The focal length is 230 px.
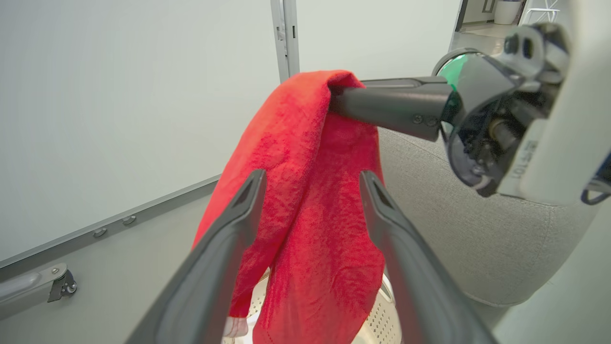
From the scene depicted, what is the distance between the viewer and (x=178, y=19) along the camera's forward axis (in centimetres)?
55.2

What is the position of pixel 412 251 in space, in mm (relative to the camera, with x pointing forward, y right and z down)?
(69, 31, 26)

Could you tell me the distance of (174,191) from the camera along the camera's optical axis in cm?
74.9

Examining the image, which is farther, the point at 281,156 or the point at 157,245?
the point at 157,245

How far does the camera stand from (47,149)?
51.5 cm

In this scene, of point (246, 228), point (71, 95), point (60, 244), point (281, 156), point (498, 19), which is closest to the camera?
point (246, 228)

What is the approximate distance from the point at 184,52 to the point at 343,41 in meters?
0.544

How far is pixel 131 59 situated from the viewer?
1.755 feet

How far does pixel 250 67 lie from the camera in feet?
2.324

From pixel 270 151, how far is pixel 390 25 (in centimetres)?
105.6

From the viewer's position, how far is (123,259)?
0.642 m

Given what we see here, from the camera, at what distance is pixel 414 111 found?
0.113 m

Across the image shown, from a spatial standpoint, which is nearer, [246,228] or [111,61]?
[246,228]

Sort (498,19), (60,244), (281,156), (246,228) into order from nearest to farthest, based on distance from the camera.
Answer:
(246,228), (281,156), (60,244), (498,19)

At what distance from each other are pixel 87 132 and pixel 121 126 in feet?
0.241

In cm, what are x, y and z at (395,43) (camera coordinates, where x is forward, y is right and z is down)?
(100.3, 38.3, -52.3)

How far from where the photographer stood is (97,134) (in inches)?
22.12

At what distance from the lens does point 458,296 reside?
57mm

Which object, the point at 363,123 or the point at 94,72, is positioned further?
the point at 94,72

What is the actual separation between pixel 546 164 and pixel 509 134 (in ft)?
0.055

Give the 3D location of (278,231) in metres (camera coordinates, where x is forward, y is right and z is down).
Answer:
(0.126, -0.015, 0.036)

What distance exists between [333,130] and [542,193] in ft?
0.316

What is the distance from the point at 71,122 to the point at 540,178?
0.780 meters
